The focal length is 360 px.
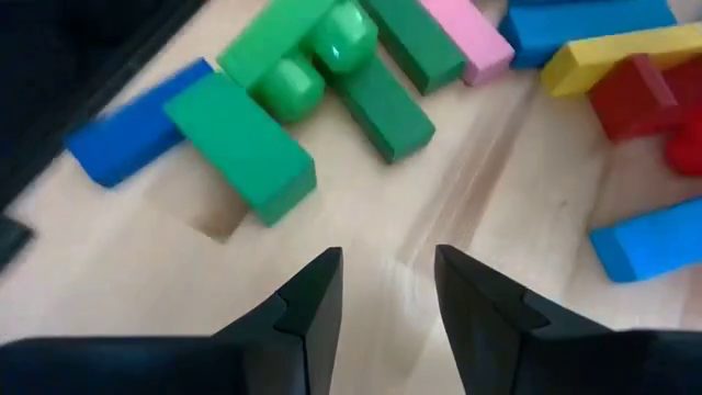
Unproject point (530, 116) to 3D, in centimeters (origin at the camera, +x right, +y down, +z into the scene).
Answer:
(9.5, -4.3, 18.8)

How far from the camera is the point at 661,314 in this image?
0.157m

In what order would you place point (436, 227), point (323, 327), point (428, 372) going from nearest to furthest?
point (323, 327) < point (428, 372) < point (436, 227)

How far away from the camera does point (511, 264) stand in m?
0.161

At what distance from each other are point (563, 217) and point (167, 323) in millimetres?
185

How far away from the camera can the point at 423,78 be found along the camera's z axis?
17.9 cm

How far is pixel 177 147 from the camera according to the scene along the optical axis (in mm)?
173

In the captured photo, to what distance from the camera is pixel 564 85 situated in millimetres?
184

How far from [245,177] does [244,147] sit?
0.013 meters

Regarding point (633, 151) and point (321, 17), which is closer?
point (321, 17)

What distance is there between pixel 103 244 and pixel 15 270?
36mm

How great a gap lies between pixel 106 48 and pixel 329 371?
0.204m

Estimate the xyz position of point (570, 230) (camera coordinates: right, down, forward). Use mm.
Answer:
(104, 15, 168)

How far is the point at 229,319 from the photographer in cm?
14.9

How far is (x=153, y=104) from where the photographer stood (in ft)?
0.541

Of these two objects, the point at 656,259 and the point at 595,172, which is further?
the point at 595,172

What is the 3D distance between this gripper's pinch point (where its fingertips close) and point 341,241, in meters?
0.055

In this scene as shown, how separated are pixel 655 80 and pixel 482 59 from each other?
7.6 cm

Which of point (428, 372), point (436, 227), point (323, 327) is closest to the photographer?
point (323, 327)

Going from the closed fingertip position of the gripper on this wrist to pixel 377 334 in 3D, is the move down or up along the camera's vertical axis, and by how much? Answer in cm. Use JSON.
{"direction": "down", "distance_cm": 3.8}

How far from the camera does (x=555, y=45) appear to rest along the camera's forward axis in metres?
0.182

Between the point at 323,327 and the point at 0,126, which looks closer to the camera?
the point at 323,327

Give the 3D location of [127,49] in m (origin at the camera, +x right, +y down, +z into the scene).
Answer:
(-0.121, -0.080, 0.190)

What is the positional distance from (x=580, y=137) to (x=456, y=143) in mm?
67

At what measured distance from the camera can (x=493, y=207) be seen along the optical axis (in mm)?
170

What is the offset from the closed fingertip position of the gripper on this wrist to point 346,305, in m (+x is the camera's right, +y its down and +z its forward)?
(-0.013, 0.027, 0.043)

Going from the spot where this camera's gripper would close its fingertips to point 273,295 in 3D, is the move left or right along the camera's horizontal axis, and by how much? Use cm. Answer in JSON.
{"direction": "left", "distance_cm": 2.7}
